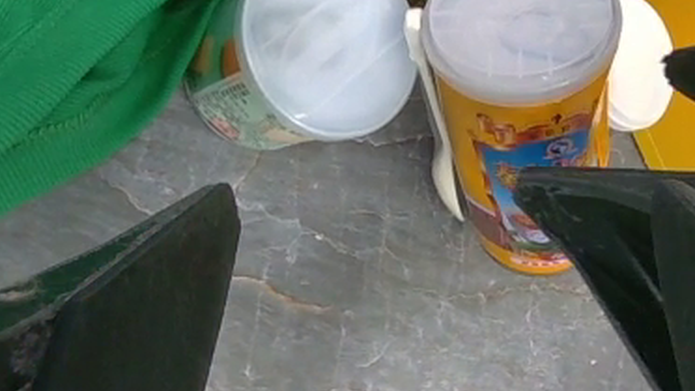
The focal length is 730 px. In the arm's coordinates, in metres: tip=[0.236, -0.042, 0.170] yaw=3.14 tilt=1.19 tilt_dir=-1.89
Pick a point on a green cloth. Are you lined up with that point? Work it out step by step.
Green cloth: at (15, 42)
Spot straight below the gripper: (180, 224)
Gap right in the picture ≈ -0.064 m
Gap up in the picture ≈ 0.052 m
Picture right, in the arm's axes = (cos(yaw), sin(yaw)) = (cos(3.14), sin(3.14)) = (-1.000, 0.002)
Picture up, in the arm's axes = (-sin(yaw), cos(yaw)) = (-0.002, -1.000)
Move = gap right × picture right + gap up × picture up = -0.064 × (-1.000, 0.002) + 0.052 × (-0.002, -1.000) = (0.064, -0.052) m
Goal = tip + move = (0.236, -0.042) + (0.064, -0.052) = (0.300, -0.094) m
Distance to move = √(0.064² + (-0.052)²) = 0.082 m
Lined up (within 0.02 m)? 0.082 ≥ 0.02, so no
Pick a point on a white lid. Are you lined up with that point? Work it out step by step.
White lid: at (322, 12)
Spot straight below the gripper: (180, 224)
Gap right in the picture ≈ 0.020 m
Gap up in the picture ≈ 0.069 m
Picture right, in the arm's axes = (cos(yaw), sin(yaw)) = (cos(3.14), sin(3.14)) = (-1.000, 0.002)
Picture up, in the arm's axes = (-sin(yaw), cos(yaw)) = (-0.002, -1.000)
Move = gap right × picture right + gap up × picture up = 0.020 × (-1.000, 0.002) + 0.069 × (-0.002, -1.000) = (-0.020, -0.069) m
Goal = tip + move = (0.236, -0.042) + (-0.020, -0.069) = (0.216, -0.111) m
Distance to move = √((-0.020)² + (-0.069)²) = 0.072 m
Lined up (within 0.02 m)? 0.072 ≥ 0.02, so no
